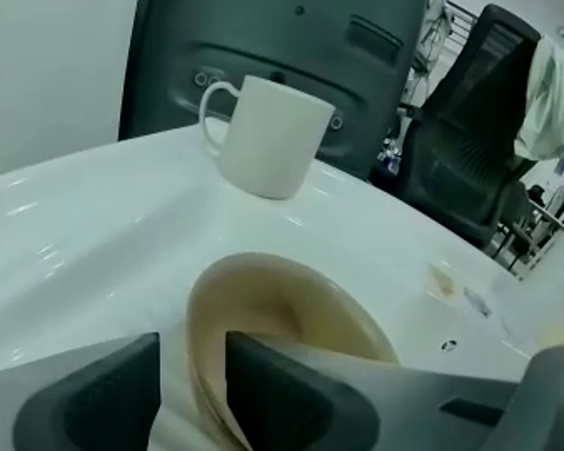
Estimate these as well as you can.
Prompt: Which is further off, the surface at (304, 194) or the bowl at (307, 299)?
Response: surface at (304, 194)

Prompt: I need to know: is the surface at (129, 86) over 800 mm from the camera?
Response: no

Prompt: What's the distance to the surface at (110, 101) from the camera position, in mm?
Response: 341

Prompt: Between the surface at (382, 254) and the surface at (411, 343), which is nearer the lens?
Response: surface at (411, 343)

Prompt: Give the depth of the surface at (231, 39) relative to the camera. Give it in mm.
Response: 375

